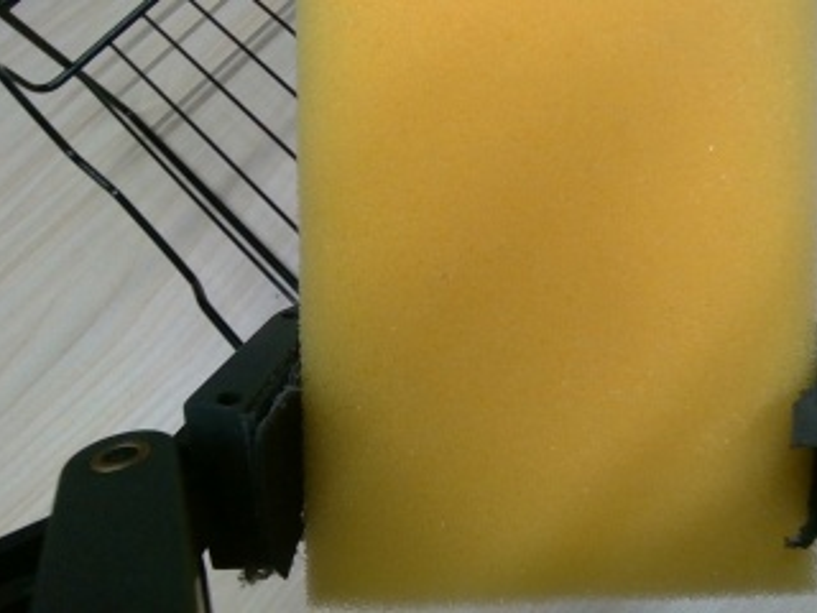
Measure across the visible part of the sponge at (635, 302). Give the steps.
True size: about 6.9 cm
Opposite edges: (302, 302), (815, 302)
Apparent size = 815 - 302 = 513 px
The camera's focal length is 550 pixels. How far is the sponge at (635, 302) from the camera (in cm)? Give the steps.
Depth = focal length * true size / apparent size = 550 * 6.9 / 513 = 7.4 cm
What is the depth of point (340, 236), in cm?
7.1
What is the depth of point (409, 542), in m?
0.073
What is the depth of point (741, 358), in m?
0.073
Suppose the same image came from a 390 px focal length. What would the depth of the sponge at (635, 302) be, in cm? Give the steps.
Depth = focal length * true size / apparent size = 390 * 6.9 / 513 = 5.2 cm
